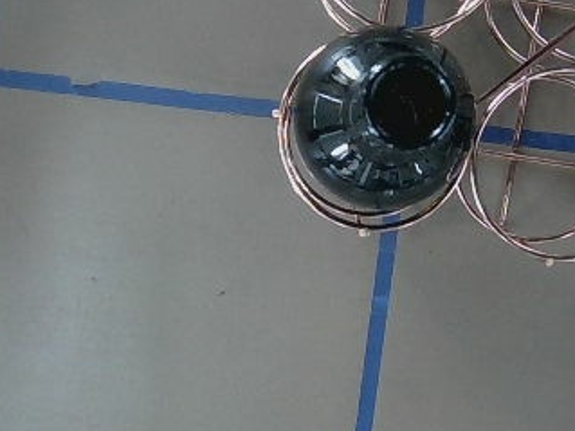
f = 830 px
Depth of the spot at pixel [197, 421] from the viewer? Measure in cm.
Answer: Approximately 50.4 centimetres.
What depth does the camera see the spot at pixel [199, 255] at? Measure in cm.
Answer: Approximately 49.3 centimetres.
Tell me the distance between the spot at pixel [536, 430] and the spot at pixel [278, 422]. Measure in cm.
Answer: Approximately 15.6 centimetres.
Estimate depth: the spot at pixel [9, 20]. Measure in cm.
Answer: Approximately 48.4 centimetres.
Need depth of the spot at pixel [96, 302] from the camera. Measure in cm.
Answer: Approximately 50.0 centimetres.
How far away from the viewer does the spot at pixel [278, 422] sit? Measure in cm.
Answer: Approximately 50.1 centimetres.
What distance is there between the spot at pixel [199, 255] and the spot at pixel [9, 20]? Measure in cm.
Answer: Approximately 16.8 centimetres.
